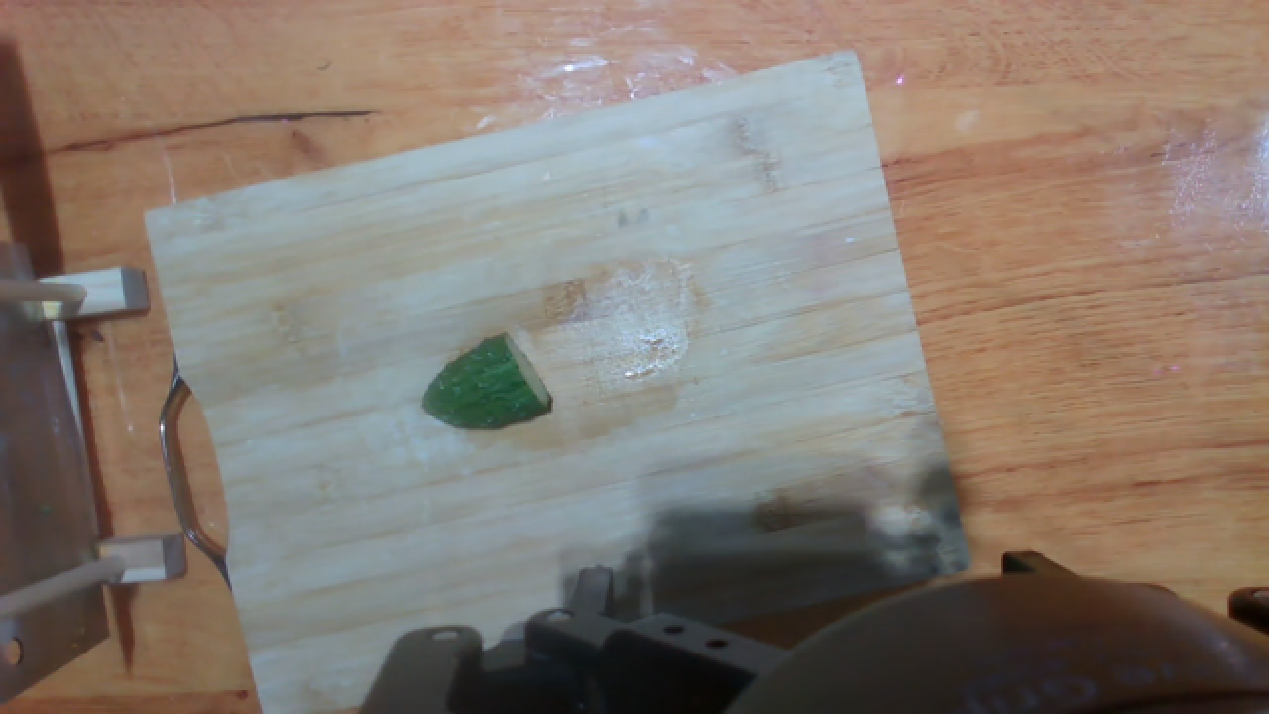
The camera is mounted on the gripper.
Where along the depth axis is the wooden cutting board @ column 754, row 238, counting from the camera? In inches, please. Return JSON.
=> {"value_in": 16.0}
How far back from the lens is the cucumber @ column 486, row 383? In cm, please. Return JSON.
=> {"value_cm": 37.4}
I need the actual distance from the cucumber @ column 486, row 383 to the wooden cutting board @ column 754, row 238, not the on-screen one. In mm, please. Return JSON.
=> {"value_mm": 137}
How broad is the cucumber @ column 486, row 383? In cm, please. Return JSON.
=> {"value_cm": 4.6}
